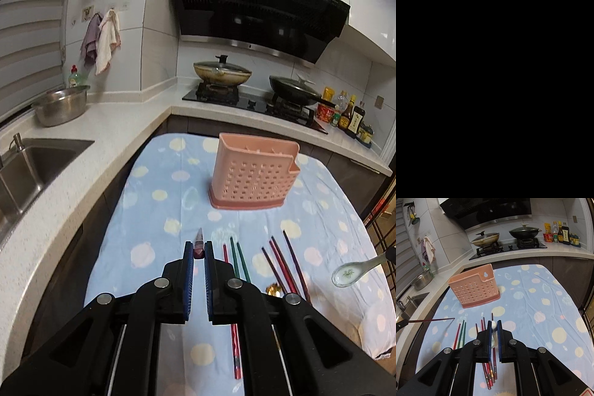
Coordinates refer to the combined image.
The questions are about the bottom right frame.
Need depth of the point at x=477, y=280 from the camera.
Looking through the camera, the point at x=477, y=280 is about 13.5 inches away.

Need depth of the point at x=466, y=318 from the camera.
Looking through the camera, the point at x=466, y=318 is about 14.7 inches away.

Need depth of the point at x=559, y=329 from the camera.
Looking through the camera, the point at x=559, y=329 is about 9.1 inches away.

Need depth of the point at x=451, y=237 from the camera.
Looking through the camera, the point at x=451, y=237 is about 32.4 inches away.

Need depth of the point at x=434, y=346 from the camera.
Looking through the camera, the point at x=434, y=346 is about 11.5 inches away.

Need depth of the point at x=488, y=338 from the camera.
Looking through the camera, the point at x=488, y=338 is about 3.2 inches away.

